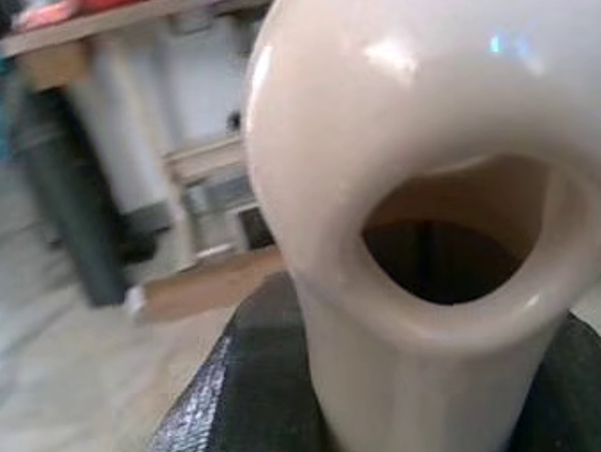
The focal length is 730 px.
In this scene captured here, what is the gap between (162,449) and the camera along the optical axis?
6.5 centimetres

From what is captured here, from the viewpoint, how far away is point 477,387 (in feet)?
0.19

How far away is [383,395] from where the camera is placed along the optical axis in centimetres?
6.1

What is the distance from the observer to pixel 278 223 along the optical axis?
2.27 inches

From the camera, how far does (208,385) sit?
0.232 ft

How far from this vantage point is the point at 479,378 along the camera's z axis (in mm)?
58

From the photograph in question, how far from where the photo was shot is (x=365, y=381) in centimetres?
6.1

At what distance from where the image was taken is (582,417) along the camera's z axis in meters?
0.07

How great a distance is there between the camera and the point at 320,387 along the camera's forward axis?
0.07 metres
